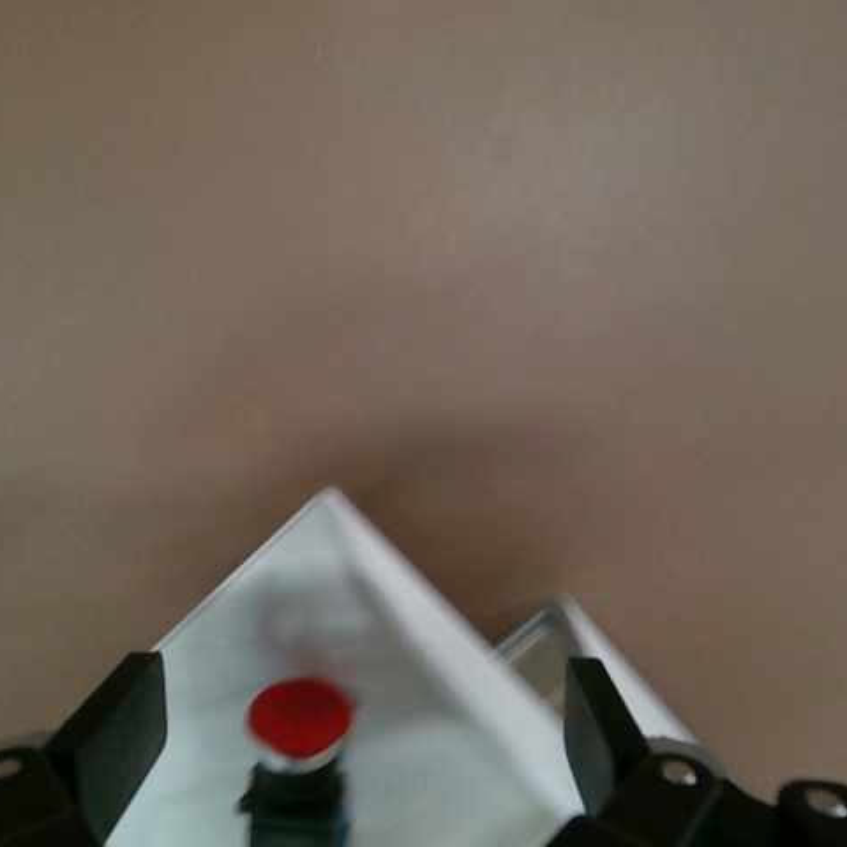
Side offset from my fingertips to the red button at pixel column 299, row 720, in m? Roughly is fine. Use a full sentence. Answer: The lateral move that lines the hand up with the red button at pixel column 299, row 720 is 0.03 metres to the left.
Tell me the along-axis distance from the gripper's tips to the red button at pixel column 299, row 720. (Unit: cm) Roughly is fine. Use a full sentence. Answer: The red button at pixel column 299, row 720 lies ahead of the gripper tips, along the gripper axis, by 8 centimetres.
